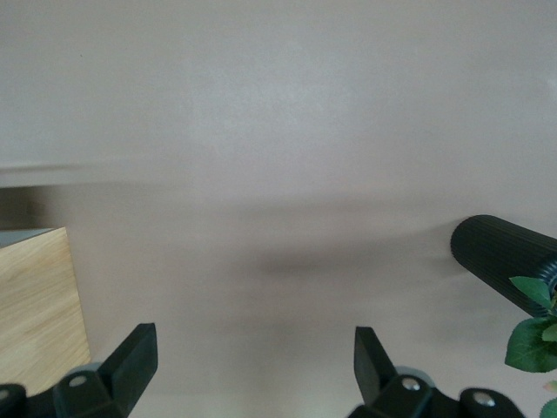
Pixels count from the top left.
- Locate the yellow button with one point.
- no yellow button in this image
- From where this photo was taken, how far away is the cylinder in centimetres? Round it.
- about 42 cm
